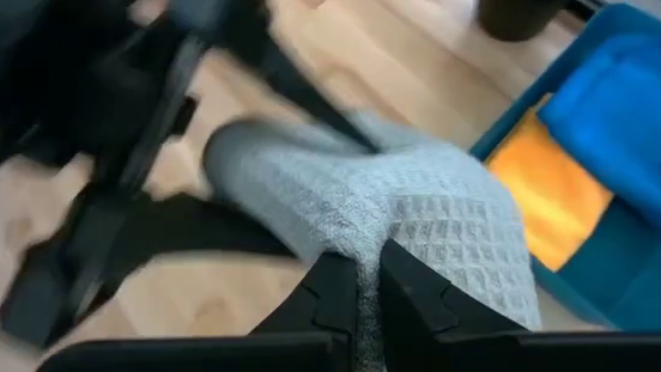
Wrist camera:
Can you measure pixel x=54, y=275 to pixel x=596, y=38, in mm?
Between pixel x=54, y=275 and pixel x=596, y=38, the distance is 458 millimetres.
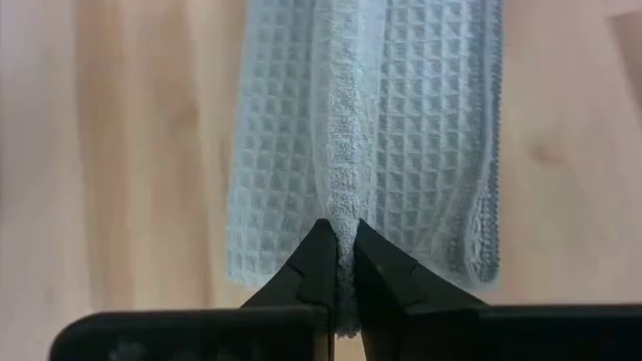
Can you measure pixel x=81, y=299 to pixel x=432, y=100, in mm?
Between pixel x=81, y=299 and pixel x=432, y=100, the distance is 191 millimetres.
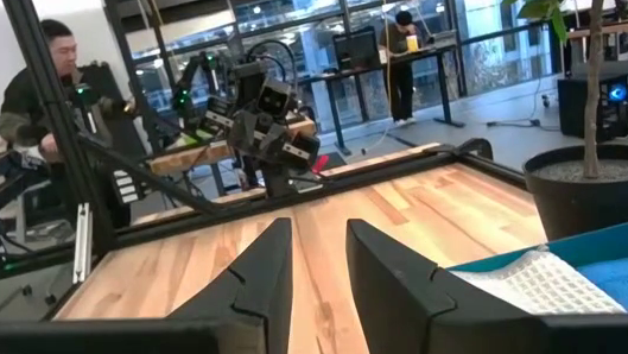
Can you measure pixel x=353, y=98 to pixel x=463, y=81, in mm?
Between pixel x=353, y=98 and pixel x=463, y=81, the distance is 1326 millimetres.
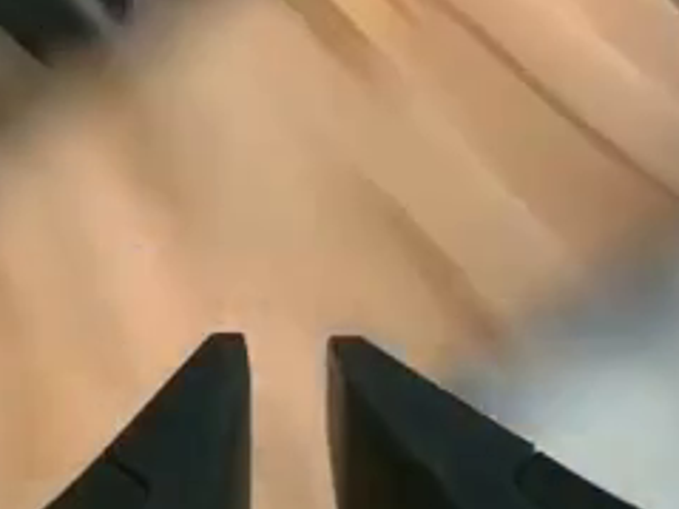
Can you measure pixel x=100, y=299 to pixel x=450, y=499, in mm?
Between pixel x=100, y=299 and pixel x=450, y=499, the distance is 450 millimetres.
